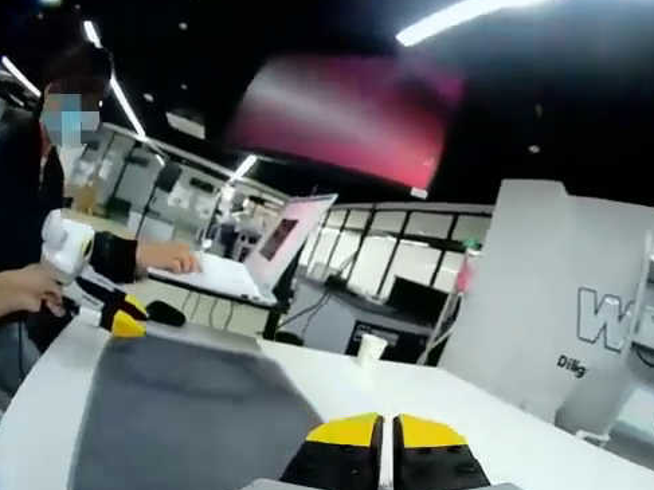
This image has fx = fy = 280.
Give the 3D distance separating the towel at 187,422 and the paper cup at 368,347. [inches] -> Approximately 22in.
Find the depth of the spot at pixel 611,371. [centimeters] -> Approximately 88cm.
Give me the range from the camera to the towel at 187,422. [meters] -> Approximately 0.26m.
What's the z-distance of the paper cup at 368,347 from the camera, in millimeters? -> Approximately 742mm.
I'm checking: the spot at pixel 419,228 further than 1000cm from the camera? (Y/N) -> N.
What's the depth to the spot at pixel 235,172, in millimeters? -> Approximately 5374mm.
